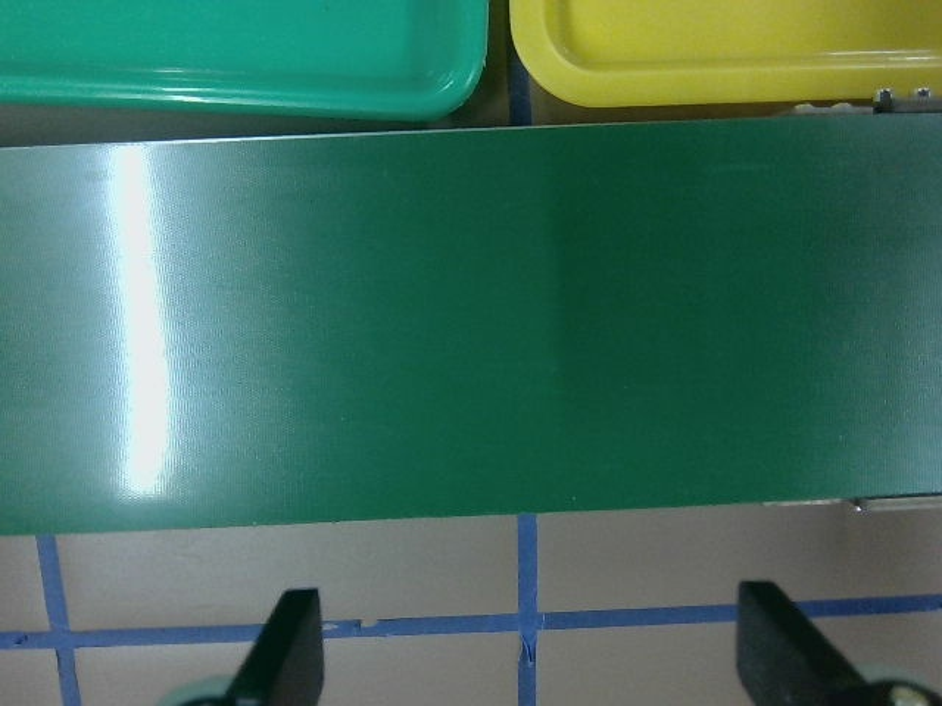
Is the gripper currently to the right of the yellow tray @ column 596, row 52, so that it must move left? True or false?
Answer: false
Estimate depth: the yellow tray. Roughly is fine.
Answer: 308mm
Looking through the wrist camera, do I go up or down to face the yellow tray head-on?
Answer: up
